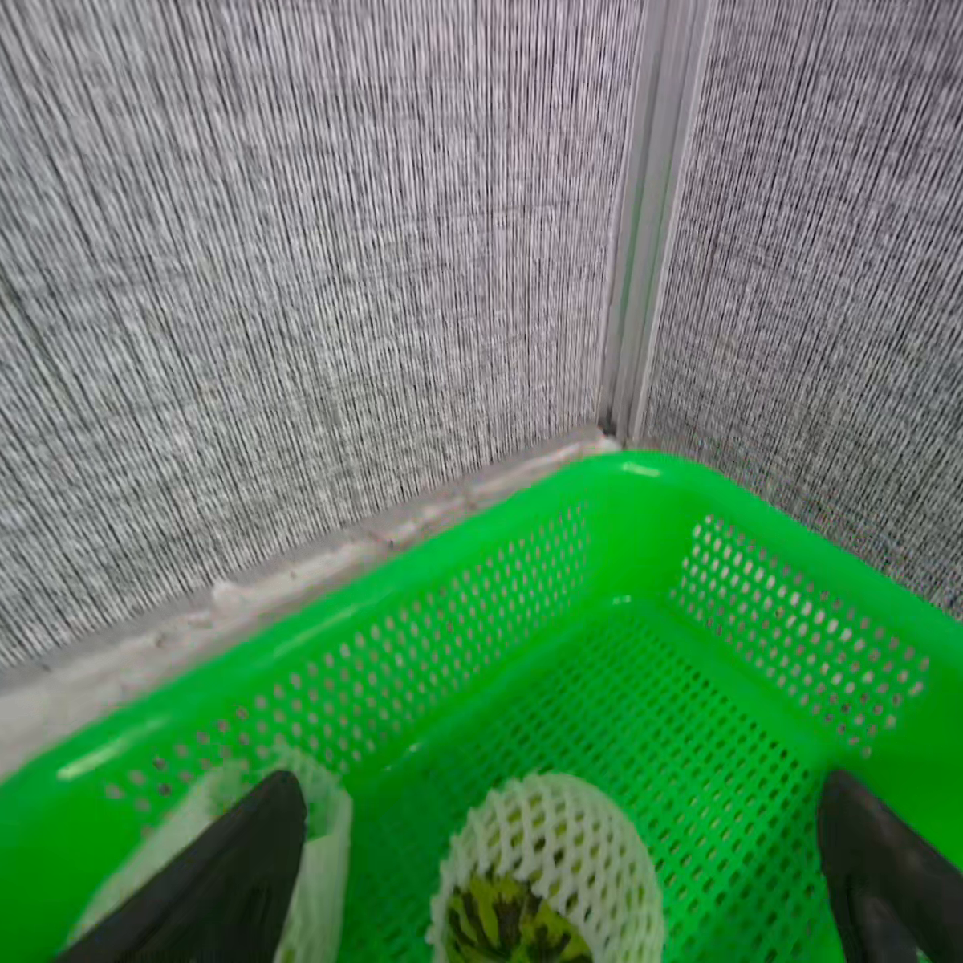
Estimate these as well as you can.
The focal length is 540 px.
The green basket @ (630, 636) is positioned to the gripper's right.
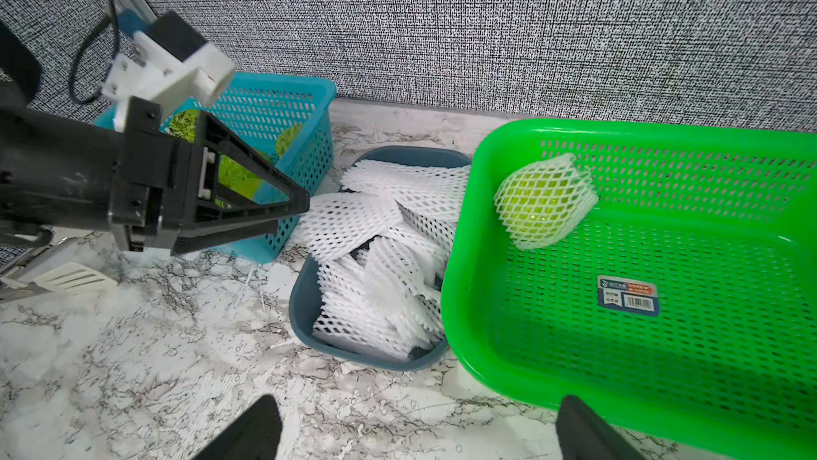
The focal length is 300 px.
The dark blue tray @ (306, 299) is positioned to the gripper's left.
